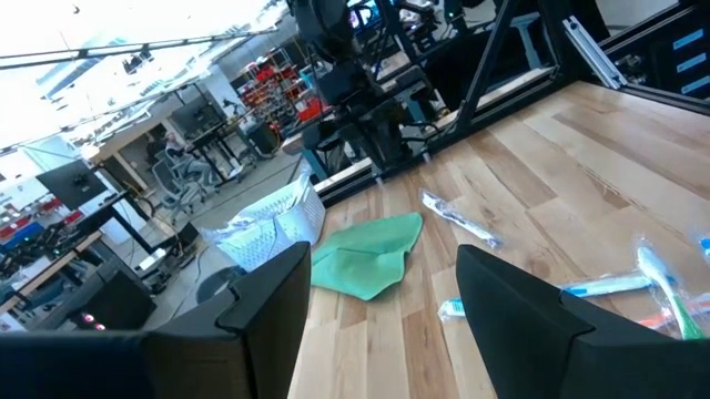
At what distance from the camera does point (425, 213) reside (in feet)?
1.835

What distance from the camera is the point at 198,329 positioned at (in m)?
0.059

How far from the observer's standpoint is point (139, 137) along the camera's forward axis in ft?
15.852

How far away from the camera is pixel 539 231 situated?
39.9cm

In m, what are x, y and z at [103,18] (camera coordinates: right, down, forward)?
(-2.774, -2.019, 3.888)

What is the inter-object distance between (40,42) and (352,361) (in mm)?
4692

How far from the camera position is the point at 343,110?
1.614ft

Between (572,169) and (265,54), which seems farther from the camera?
(265,54)

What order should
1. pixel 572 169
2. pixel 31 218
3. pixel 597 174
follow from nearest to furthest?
pixel 597 174 < pixel 572 169 < pixel 31 218

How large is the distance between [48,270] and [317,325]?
3242mm

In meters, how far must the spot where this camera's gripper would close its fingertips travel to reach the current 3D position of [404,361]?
0.280

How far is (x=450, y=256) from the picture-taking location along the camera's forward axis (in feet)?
1.456

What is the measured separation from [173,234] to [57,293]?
1.240 meters

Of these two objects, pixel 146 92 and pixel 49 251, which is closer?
pixel 49 251

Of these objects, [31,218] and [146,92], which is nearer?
[31,218]

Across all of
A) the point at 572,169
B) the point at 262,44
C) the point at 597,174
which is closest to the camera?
the point at 597,174

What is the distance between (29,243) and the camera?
2.922 m

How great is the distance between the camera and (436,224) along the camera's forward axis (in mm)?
518

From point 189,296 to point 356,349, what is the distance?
308.4 cm

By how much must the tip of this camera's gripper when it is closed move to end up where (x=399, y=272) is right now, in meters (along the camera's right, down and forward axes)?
(0.045, 0.071, 0.353)

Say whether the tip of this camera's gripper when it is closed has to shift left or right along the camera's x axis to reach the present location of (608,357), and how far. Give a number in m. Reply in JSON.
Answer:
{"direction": "right", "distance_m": 0.027}

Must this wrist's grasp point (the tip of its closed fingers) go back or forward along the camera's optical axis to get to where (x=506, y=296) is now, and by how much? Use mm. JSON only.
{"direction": "back", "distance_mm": 31}

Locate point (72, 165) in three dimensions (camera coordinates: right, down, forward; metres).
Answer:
(-2.702, -0.349, 3.375)

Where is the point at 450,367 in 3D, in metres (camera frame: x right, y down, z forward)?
(0.084, 0.147, 0.319)

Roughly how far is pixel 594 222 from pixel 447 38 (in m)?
1.561

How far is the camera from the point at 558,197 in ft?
1.402

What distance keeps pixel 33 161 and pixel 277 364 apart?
5327 millimetres
